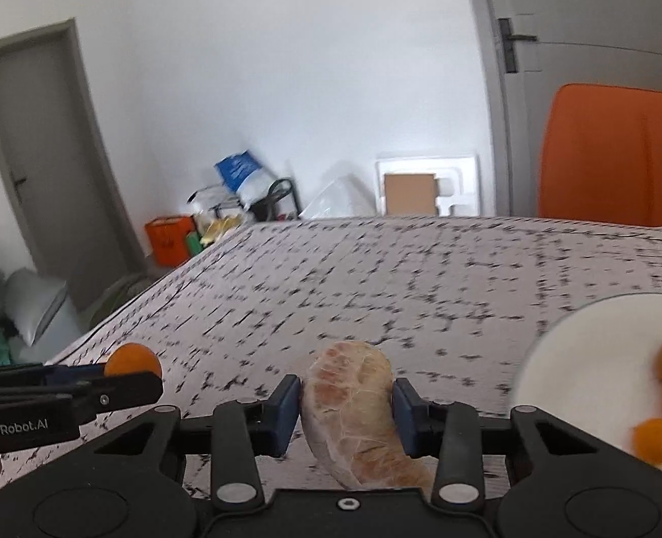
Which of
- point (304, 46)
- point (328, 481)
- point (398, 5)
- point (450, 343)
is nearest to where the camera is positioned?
point (328, 481)

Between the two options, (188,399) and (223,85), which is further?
(223,85)

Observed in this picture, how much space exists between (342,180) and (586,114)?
4.125ft

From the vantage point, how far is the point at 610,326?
17.8 cm

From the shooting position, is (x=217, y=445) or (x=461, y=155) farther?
(x=461, y=155)

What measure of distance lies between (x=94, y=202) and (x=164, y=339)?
252.2 cm

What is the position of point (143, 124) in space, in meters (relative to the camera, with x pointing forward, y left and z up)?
(2.192, 1.260, 0.980)

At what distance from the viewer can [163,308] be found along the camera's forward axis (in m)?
0.391

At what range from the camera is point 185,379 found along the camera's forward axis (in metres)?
0.269

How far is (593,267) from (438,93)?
139.0 centimetres

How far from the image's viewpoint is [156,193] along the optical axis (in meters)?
2.442

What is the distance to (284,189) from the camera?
1938mm

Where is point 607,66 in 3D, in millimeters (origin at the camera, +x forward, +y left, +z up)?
(1017, -1050, 816)

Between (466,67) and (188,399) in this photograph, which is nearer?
(188,399)

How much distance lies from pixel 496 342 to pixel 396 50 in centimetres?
154.5

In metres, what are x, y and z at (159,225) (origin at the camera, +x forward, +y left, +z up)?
(2.357, 1.151, 0.305)

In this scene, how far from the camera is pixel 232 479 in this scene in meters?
0.059

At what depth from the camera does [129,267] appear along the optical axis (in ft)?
8.470

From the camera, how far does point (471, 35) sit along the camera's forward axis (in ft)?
4.059

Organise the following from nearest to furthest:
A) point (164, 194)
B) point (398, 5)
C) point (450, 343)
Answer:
point (450, 343)
point (398, 5)
point (164, 194)

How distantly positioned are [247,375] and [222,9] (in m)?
2.045

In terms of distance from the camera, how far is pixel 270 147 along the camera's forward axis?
1.923 m

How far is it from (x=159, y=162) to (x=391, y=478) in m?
2.607
